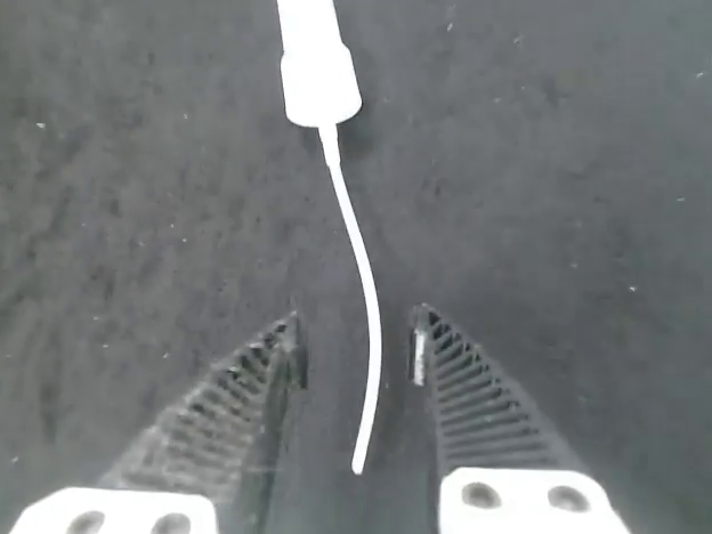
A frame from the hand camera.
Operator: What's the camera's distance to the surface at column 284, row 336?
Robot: It's about 4.8 inches away.
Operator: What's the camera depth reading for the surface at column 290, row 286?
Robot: 6.3 inches or so.
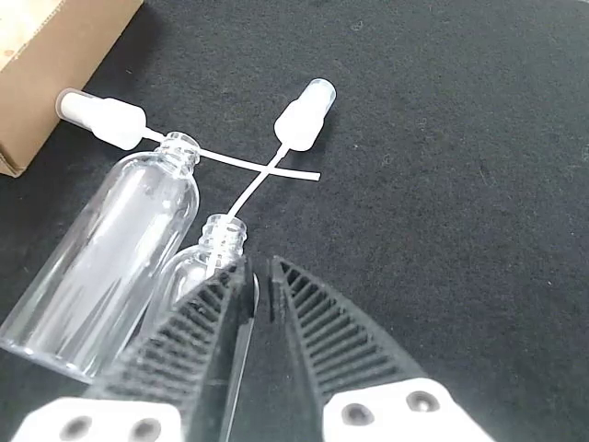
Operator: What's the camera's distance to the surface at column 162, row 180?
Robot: It's about 7.2 inches away.
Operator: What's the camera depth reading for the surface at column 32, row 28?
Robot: 7.6 inches or so.
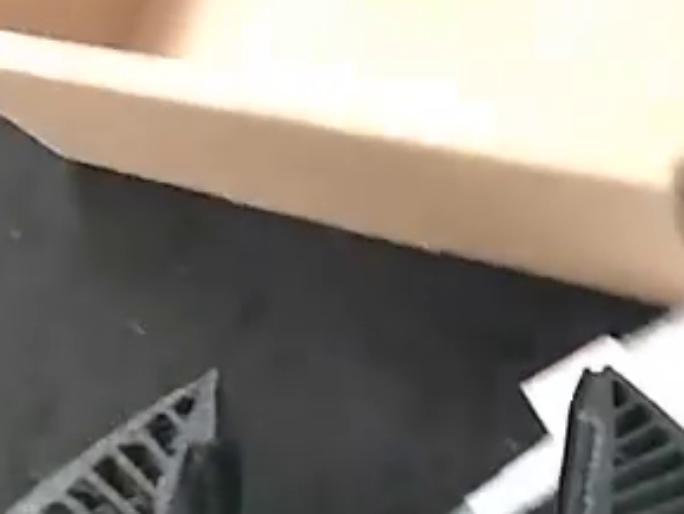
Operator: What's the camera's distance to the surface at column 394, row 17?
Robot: It's about 9.0 inches away.
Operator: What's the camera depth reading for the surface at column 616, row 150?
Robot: 5.4 inches or so.
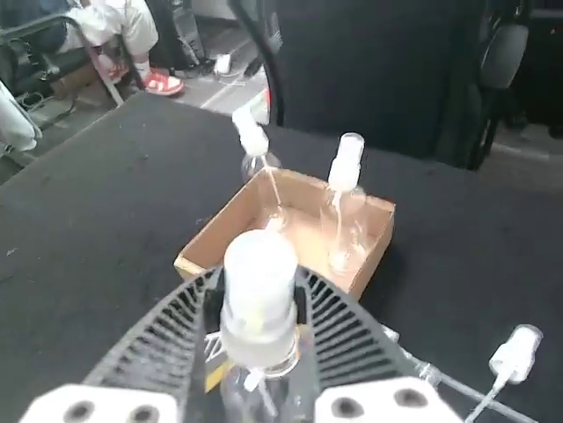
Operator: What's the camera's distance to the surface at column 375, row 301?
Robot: It's about 13.9 inches away.
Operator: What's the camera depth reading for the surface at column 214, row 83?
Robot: 83.6 inches or so.
